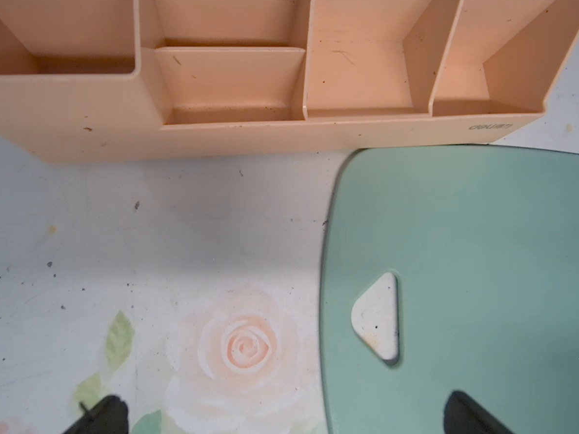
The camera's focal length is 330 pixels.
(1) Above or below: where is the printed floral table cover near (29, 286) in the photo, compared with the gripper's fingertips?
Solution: The printed floral table cover near (29, 286) appears above the gripper's fingertips in the photo.
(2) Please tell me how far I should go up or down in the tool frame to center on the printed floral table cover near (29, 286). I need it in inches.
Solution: Move 1.7 in down.
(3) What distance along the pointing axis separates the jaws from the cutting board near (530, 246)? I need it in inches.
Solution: 5.8 in along the approach axis.
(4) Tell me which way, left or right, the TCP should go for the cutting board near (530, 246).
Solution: Right, that's it.
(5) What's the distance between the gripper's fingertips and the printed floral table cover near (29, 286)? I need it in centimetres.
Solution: About 18.5 cm straight-line.
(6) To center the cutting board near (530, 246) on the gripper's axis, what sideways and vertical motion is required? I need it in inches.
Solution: The gripper should go 7.3 in right and 2.1 in down.
